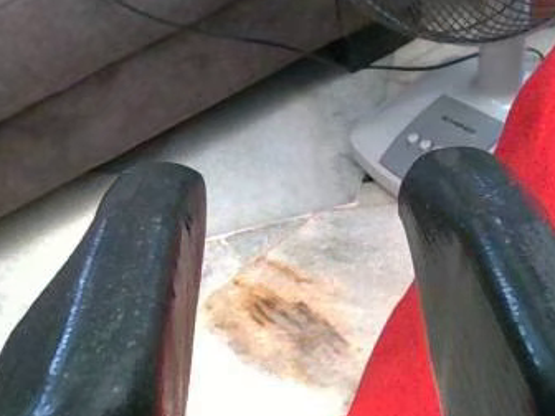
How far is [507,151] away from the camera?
14.68 inches

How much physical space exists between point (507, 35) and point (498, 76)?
0.24m

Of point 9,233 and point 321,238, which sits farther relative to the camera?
point 9,233

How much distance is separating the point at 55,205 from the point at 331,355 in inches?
17.22

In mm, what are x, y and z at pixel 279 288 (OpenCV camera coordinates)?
(2, 88, 758)

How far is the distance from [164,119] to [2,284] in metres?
0.28

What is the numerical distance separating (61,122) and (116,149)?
0.275 ft

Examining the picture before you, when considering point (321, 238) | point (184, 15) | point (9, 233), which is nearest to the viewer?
point (184, 15)

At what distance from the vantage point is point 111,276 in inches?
2.64

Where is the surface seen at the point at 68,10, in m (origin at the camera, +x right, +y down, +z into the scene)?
(-0.203, -0.191, 0.635)

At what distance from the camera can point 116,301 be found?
0.06m

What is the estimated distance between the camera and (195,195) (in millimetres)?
91

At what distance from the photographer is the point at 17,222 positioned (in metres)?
0.90

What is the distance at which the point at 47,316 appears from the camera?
6.4 cm

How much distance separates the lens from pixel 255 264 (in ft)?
2.57

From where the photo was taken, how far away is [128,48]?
705 millimetres

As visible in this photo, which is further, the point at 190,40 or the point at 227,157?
the point at 227,157

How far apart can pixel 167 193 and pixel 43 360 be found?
0.03m

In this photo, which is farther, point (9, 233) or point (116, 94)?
point (9, 233)

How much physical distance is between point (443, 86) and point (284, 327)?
1.173 feet

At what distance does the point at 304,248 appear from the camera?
31.00 inches

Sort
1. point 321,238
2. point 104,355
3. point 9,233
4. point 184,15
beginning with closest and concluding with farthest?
point 104,355 < point 184,15 < point 321,238 < point 9,233

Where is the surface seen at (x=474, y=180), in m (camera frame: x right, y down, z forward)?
(0.025, -0.004, 0.088)
